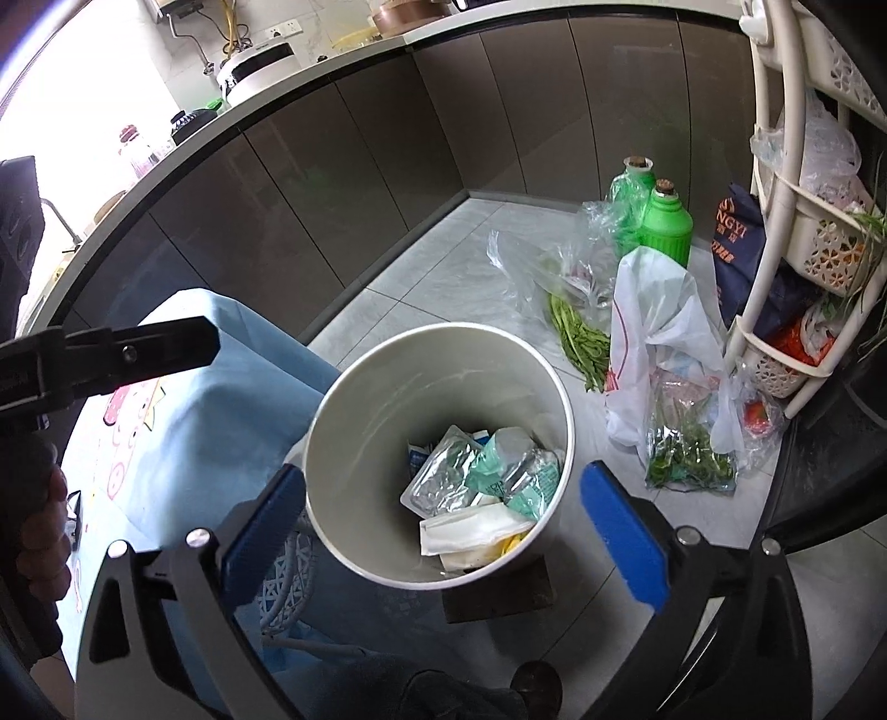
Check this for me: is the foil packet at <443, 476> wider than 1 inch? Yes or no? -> Yes
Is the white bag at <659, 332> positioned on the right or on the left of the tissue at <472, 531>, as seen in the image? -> right
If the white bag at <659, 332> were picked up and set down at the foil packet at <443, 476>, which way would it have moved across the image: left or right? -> left
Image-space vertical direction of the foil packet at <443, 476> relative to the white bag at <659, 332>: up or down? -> down
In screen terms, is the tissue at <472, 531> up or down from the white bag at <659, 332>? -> down
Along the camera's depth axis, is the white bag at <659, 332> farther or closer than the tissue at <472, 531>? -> farther
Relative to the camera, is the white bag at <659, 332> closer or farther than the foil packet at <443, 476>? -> farther
